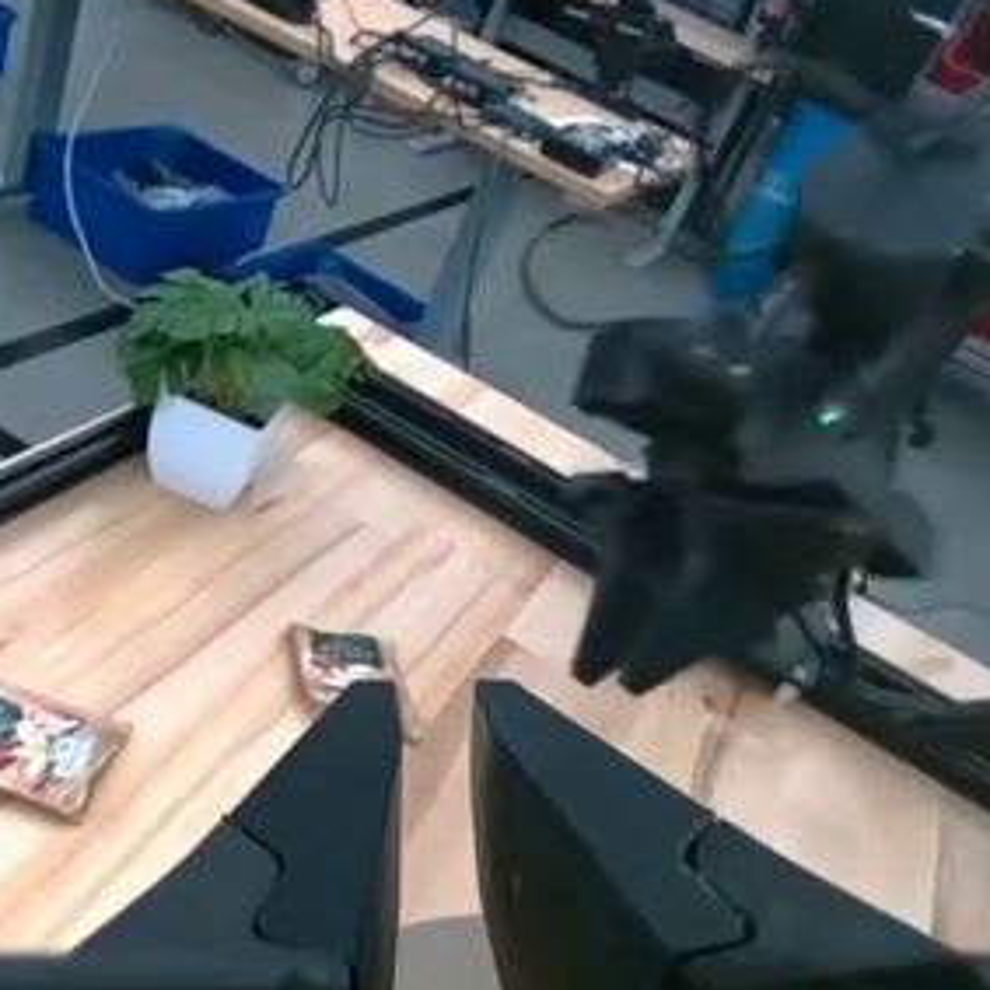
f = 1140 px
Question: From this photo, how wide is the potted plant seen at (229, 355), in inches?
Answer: 4.5 inches

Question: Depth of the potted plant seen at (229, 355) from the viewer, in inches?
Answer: 24.7 inches

